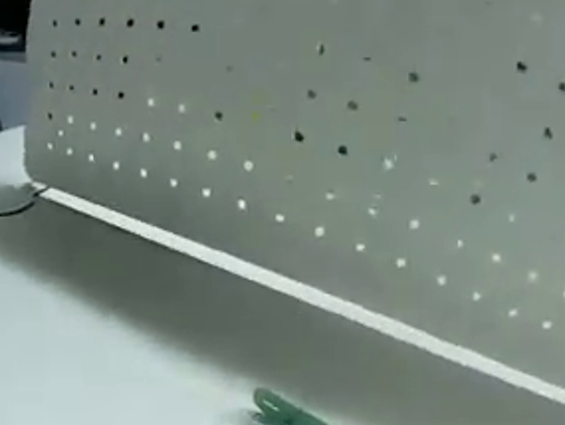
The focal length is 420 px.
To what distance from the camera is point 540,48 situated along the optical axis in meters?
0.173

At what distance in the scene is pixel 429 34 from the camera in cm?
19.3

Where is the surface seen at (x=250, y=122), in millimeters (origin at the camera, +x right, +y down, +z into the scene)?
(-18, -54, 243)

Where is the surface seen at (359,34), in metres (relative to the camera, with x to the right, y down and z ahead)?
(0.041, -0.095, 0.206)

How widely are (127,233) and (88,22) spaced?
163 mm

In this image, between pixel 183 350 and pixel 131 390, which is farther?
pixel 183 350

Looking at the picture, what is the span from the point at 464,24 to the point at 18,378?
279mm

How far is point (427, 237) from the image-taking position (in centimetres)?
22.7

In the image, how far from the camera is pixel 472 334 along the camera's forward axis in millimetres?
234

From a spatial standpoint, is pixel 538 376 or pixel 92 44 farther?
pixel 92 44

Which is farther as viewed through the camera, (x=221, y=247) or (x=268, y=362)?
(x=221, y=247)

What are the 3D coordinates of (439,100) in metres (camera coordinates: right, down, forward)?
(0.081, -0.061, 0.203)

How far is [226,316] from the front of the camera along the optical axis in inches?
9.34

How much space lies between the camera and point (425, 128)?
21.0 cm

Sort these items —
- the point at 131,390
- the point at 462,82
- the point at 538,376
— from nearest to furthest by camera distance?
1. the point at 131,390
2. the point at 462,82
3. the point at 538,376

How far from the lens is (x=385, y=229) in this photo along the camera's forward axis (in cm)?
23.6

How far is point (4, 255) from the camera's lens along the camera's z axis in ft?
0.799

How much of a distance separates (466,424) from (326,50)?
8.50 inches

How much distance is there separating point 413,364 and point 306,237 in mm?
101

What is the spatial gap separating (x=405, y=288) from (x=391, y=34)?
0.478ft

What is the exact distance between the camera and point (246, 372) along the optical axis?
0.200 meters

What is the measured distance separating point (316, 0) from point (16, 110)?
7.226 ft

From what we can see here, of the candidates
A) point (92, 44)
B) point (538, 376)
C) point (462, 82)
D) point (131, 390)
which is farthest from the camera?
point (92, 44)
